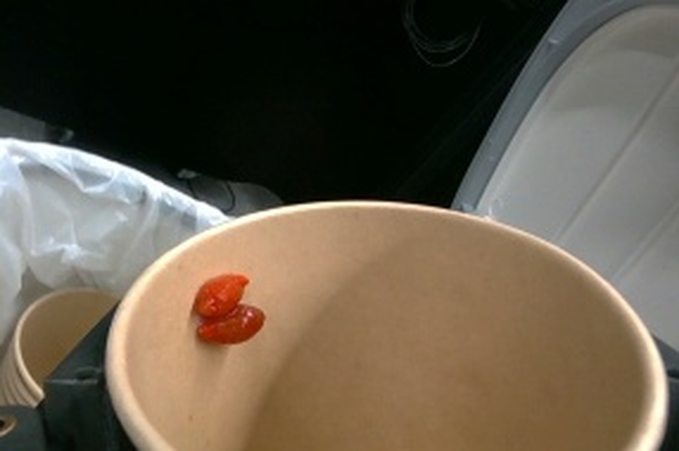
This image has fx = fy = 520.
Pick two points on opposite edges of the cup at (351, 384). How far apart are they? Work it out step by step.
Physical size ≈ 7.1 cm
Endpoints: (110, 384), (663, 384)
Apparent size = 663 - 110 = 553 px
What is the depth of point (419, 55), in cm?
136.4
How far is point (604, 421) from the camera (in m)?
0.07
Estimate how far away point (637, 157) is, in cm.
15.8
